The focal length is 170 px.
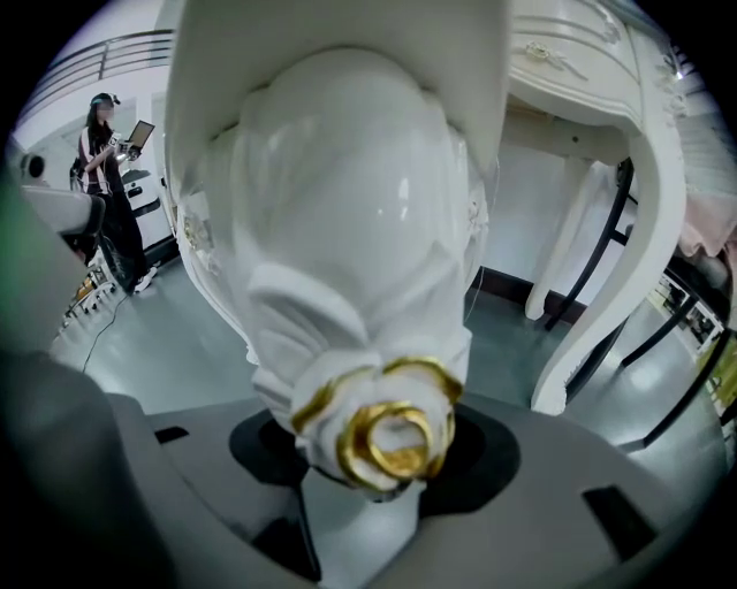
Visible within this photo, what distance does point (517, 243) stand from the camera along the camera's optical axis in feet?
1.578

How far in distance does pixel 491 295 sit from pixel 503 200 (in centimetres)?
34.5

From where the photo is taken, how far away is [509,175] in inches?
15.05

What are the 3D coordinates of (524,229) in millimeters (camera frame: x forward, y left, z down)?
(445, -514, -236)

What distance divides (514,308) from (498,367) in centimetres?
28.1

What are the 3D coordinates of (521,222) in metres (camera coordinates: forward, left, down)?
(0.441, -0.498, -0.256)

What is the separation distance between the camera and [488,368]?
0.401 metres

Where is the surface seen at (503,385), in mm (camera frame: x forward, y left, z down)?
(360, -347, 225)

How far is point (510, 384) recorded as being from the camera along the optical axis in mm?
359

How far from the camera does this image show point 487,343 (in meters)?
0.458

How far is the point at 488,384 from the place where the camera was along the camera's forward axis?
368mm

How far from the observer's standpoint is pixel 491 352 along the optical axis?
17.11 inches

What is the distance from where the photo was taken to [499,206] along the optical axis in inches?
17.90

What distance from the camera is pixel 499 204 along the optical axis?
1.480 feet
